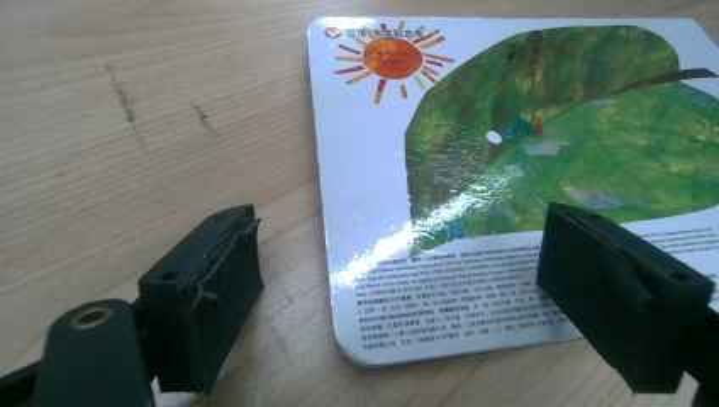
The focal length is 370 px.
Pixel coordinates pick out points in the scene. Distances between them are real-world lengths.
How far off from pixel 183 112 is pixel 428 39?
9.6 centimetres

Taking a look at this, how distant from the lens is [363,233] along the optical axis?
92 millimetres

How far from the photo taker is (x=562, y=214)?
0.083 metres

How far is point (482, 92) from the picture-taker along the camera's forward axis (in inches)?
4.94

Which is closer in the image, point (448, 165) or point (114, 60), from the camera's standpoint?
point (448, 165)

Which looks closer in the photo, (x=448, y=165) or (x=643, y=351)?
(x=643, y=351)

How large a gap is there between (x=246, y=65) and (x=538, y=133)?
11.1 centimetres

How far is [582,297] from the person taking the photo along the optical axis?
76mm

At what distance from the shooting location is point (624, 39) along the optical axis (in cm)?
15.7

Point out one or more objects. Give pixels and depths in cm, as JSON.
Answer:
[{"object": "cover", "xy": [511, 170], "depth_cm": 10.6}]

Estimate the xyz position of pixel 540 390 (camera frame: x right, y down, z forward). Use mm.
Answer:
(49, 51, 99)

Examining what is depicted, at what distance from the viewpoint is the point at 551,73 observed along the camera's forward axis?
0.142m

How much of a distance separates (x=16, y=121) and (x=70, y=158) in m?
0.024

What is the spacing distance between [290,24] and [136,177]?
9.0 centimetres

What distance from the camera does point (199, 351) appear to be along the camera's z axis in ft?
0.204

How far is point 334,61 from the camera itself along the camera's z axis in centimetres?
13.5

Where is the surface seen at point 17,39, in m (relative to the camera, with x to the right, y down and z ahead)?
(-0.125, -0.060, 0.134)

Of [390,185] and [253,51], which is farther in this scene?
[253,51]
